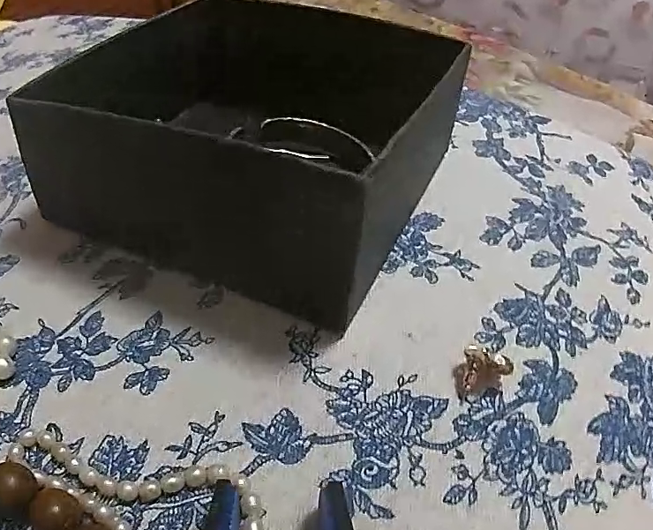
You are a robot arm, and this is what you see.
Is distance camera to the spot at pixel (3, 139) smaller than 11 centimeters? nope
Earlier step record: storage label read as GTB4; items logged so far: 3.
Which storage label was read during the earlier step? The storage label was read as GTB4.
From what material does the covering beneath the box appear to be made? Woven fabric
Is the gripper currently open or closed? The gripper is open.
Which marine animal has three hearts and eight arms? The octopus
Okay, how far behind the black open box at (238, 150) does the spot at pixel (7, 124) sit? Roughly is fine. By about 12 centimeters.
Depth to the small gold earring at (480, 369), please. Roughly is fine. 16 centimeters, roughly.
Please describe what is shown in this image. An open black box holding a thin, shiny curved item stands on a white cloth with a blue floral pattern, with a small gold-coloured piece of jewellery, strings of pearl-like beads and brown beads nearby, and two dark blue gripper tips at the bottom edge.
